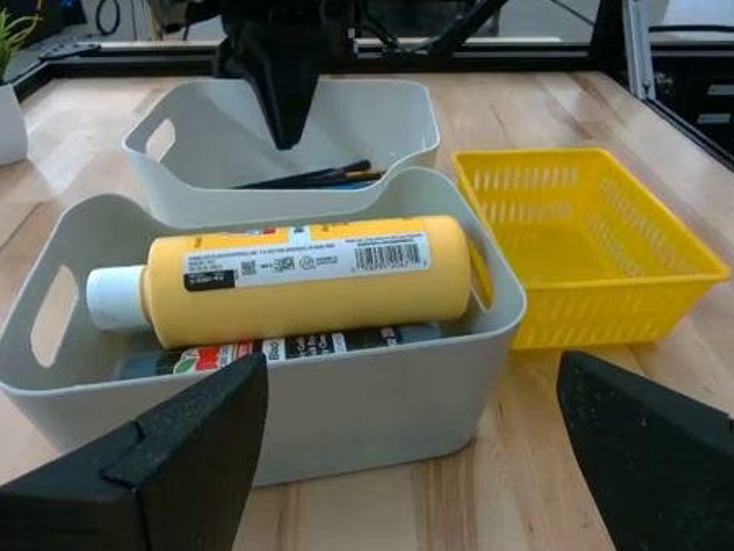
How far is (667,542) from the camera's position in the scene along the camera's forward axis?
0.07 meters

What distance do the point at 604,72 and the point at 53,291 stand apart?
688 mm

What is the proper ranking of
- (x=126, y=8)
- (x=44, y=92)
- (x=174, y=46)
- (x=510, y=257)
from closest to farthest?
(x=510, y=257) → (x=44, y=92) → (x=174, y=46) → (x=126, y=8)

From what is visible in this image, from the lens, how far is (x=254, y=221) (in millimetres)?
324

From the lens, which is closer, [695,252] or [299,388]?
[299,388]

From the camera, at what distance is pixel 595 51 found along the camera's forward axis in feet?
2.27

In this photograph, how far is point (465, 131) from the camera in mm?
540

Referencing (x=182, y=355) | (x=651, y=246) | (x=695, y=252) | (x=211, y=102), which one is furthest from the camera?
(x=211, y=102)

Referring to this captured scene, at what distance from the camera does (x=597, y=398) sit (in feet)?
0.30

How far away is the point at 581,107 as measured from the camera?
1.971 ft

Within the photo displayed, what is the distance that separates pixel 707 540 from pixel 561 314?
8.27 inches

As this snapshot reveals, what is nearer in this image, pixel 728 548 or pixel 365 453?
pixel 728 548

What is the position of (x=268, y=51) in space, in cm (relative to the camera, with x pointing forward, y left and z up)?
(34.7, 6.4, 14.7)

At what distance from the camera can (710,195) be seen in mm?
440

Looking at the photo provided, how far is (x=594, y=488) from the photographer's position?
0.09 m

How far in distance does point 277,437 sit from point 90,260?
135 millimetres

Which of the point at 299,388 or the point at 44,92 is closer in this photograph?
the point at 299,388

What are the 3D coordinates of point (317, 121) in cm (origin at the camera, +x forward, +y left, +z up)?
(43.5, 4.0, 12.6)

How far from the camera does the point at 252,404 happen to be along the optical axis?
0.309 feet

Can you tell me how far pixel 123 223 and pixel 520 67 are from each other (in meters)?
0.58

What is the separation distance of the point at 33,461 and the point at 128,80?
1.852ft

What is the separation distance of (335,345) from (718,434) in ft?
0.55

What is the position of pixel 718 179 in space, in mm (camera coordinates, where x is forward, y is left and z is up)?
(464, -310, 85)
